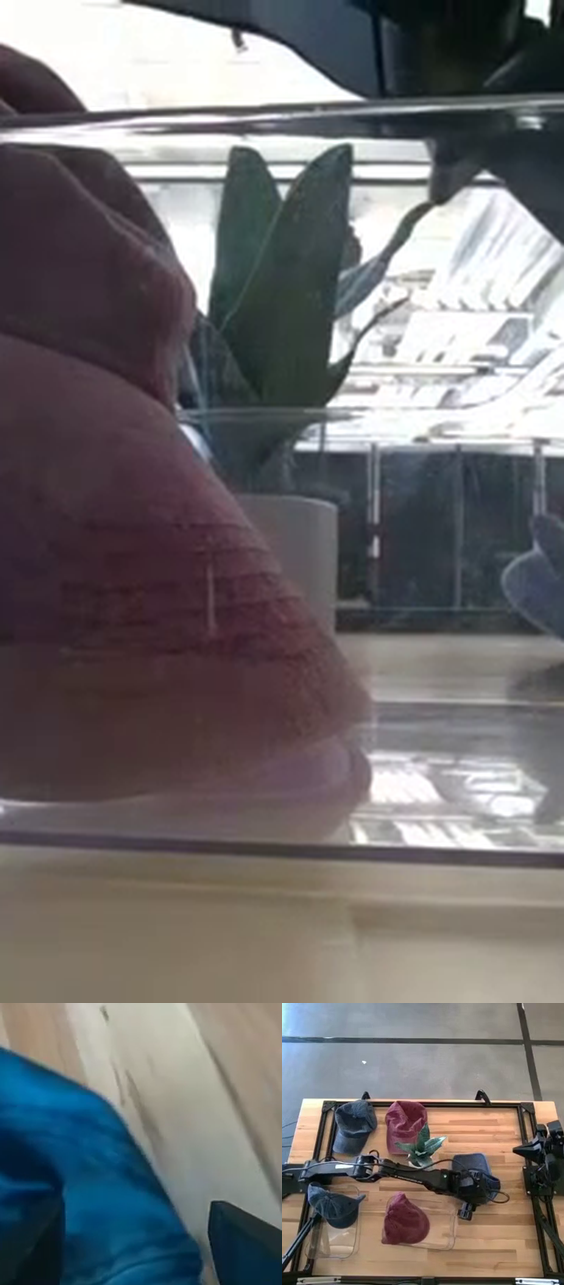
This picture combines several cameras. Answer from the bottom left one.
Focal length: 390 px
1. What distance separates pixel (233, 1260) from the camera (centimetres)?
Roughly 9.2cm.
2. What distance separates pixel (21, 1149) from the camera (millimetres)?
Roughly 148mm.
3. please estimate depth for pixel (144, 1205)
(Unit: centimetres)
Roughly 14.3cm.
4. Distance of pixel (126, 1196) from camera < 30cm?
Yes.
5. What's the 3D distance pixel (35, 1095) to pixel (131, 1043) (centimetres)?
Roughly 5.9cm.
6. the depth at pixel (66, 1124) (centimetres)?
Roughly 14.7cm.
